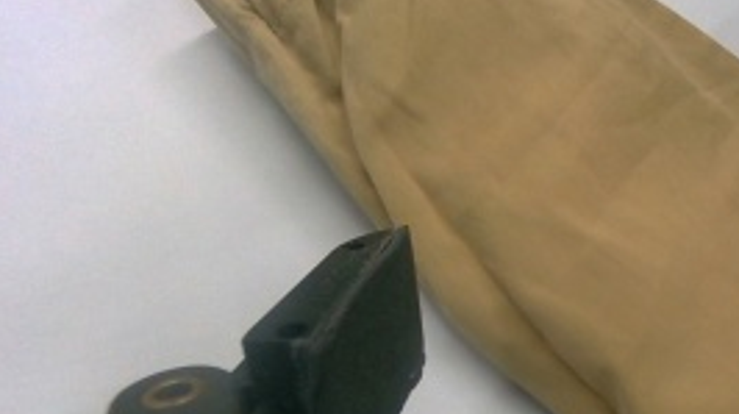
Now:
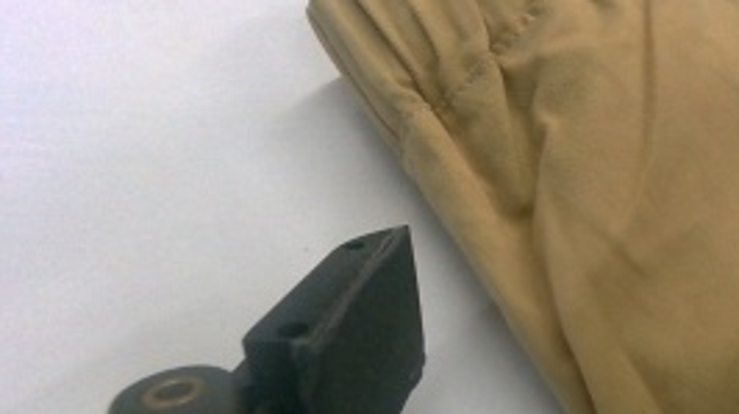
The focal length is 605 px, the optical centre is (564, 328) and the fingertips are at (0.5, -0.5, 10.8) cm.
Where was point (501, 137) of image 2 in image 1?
[315, 37]
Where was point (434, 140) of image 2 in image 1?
[267, 43]
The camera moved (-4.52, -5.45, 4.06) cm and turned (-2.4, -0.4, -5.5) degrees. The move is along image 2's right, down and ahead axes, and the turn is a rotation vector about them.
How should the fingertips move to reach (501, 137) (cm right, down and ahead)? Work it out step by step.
Same point in image 1: (315, 37)
Lens distortion: small
Corrected for the turn = (315, 37) rotated by (2.4, 0.4, 5.5) degrees = (345, -17)
Parallax in x = 345 - 501 = -156 px
Pixels from centre = 345 - 564 = -219 px
Depth = (focal length * move right - pixels from centre * move ahead) / parallax = (605 * (-4.52) - (-219) * 4.06) / (-156) = (-2734.6 - (-889.14)) / (-156) = -1845.46 / (-156) = 11.8 cm
Right of the camera = (x - centre x) * depth / focal length = (501 - 564) * 11.8 / 605 = -1.2 cm
Down from the camera = (y - centre y) * depth / focal length = (137 - 328) * 11.8 / 605 = -3.7 cm
From the fingertips = (right, down, depth) - fingertips = (-1.2, -3.7, 11.8) - (0.5, -0.5, 10.8) = (-1.7, -3.2, 1.0) cm
Would closing now pinch that exact spot? no
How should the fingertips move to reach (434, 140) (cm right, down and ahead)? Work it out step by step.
Same point in image 1: (267, 43)
Lens distortion: small
Corrected for the turn = (267, 43) rotated by (2.4, 0.4, 5.5) degrees = (296, -15)
Parallax in y = -15 - 140 = -155 px
Pixels from centre = -15 - 328 = -343 px
Depth = (focal length * move down - pixels from centre * move ahead) / parallax = (605 * (-5.45) - (-343) * 4.06) / (-155) = (-3297.25 - (-1392.58)) / (-155) = -1904.67 / (-155) = 12.3 cm
Right of the camera = (x - centre x) * depth / focal length = (434 - 564) * 12.3 / 605 = -2.6 cm
Down from the camera = (y - centre y) * depth / focal length = (140 - 328) * 12.3 / 605 = -3.8 cm
From the fingertips = (right, down, depth) - fingertips = (-2.6, -3.8, 12.3) - (0.5, -0.5, 10.8) = (-3.1, -3.3, 1.5) cm
Would closing now pinch that exact spot? no
